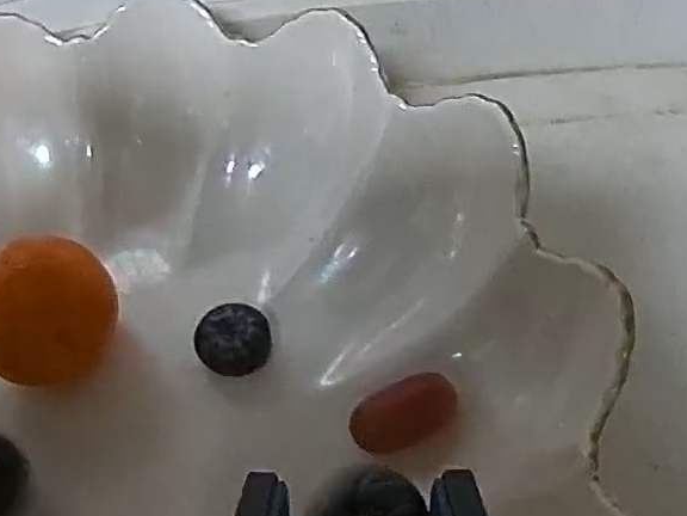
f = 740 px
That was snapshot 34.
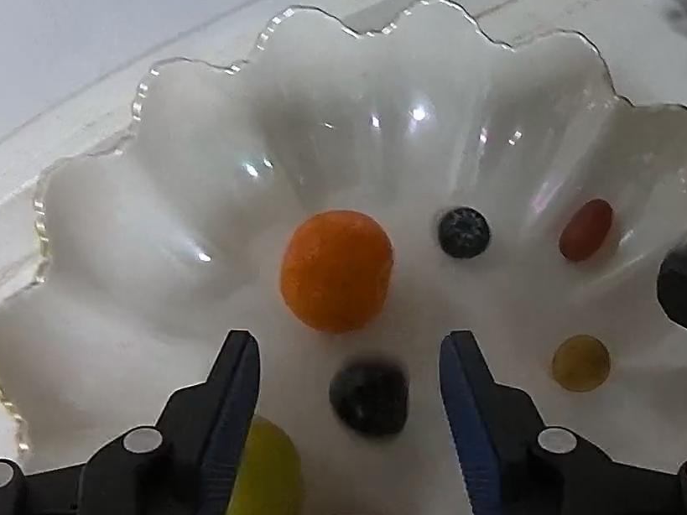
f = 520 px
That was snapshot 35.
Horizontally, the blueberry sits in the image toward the right.
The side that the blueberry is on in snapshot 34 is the left.
